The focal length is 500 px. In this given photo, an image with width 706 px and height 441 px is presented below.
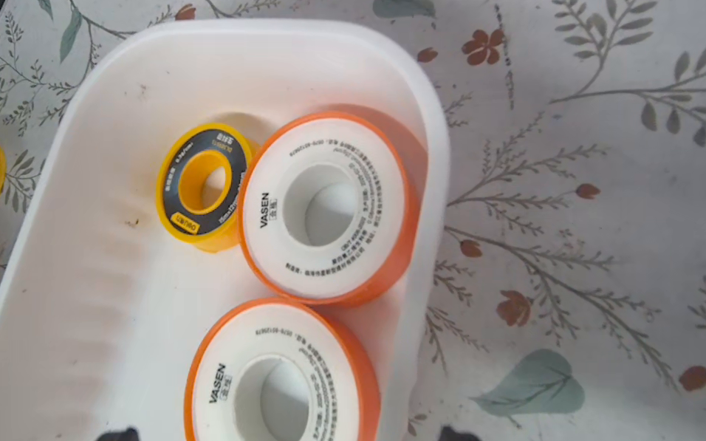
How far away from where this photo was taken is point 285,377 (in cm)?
20.2

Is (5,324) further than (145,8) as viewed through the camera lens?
No

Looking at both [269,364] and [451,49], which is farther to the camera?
[451,49]

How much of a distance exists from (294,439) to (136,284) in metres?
0.106

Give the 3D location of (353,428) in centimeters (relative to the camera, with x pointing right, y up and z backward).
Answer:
(-0.1, -6.4, -17.4)

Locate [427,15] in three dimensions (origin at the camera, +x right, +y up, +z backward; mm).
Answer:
(33, 88, -229)

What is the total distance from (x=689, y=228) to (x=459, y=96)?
0.294 ft

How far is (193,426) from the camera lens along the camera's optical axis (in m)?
0.191

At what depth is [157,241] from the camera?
0.242m

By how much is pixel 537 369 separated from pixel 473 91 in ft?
0.337

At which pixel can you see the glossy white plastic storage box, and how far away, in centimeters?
(74,284), 21.1 centimeters

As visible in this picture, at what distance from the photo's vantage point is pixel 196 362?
19.4cm

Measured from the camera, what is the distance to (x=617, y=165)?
0.191m

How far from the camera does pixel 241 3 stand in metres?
0.268

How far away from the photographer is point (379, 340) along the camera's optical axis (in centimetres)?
20.0

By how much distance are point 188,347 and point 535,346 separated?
0.146m

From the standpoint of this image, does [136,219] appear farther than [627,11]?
Yes

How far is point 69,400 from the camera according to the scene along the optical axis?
218 millimetres
